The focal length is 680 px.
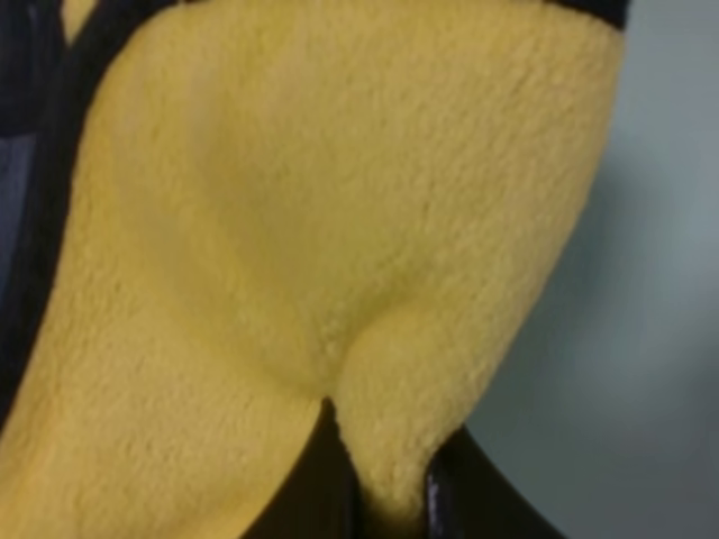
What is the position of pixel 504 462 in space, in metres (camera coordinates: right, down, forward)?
(0.048, 0.064, 0.229)

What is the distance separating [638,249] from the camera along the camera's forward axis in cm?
23.7

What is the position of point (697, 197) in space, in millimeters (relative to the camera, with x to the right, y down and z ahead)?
(117, -25, 241)

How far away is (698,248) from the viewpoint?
0.793 ft

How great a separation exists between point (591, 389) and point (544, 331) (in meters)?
0.027

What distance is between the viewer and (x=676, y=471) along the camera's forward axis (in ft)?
0.800

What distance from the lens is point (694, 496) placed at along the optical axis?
246 mm

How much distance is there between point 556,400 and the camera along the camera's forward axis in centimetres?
23.3

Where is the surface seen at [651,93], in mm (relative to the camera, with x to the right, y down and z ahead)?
(98, -60, 235)

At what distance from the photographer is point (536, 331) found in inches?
9.05

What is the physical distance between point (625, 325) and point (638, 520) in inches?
2.72

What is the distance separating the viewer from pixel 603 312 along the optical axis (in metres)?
0.235

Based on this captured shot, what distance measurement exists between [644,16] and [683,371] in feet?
0.403

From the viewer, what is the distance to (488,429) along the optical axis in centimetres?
22.8

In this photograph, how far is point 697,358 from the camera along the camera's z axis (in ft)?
0.799

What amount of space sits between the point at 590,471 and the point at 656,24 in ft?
0.504
